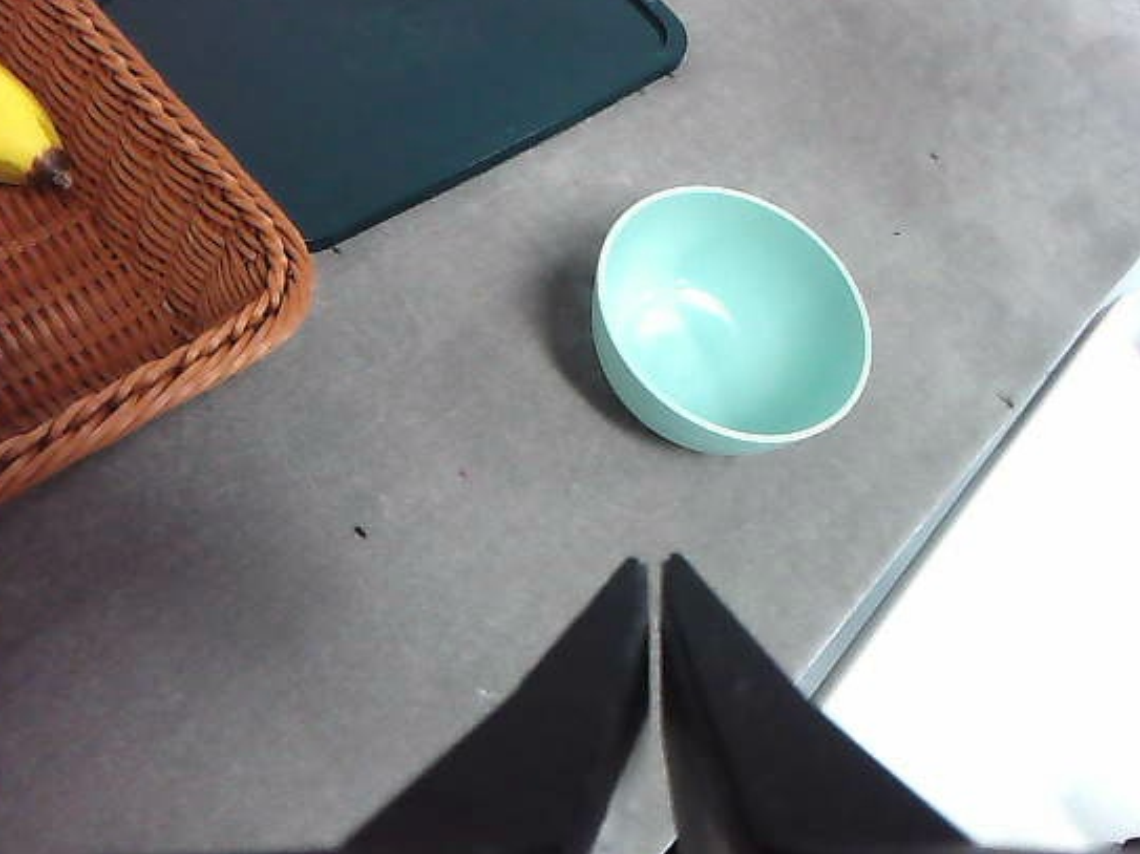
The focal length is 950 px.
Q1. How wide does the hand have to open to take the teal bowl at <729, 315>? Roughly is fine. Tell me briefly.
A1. A grasp on the teal bowl at <729, 315> requires a jaw opening of about 12 centimeters.

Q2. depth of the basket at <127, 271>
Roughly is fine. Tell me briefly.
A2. The basket at <127, 271> appears at a camera distance of 35 centimeters.

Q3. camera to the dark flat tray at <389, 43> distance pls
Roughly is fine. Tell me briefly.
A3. The dark flat tray at <389, 43> sits 46 centimeters from the camera.

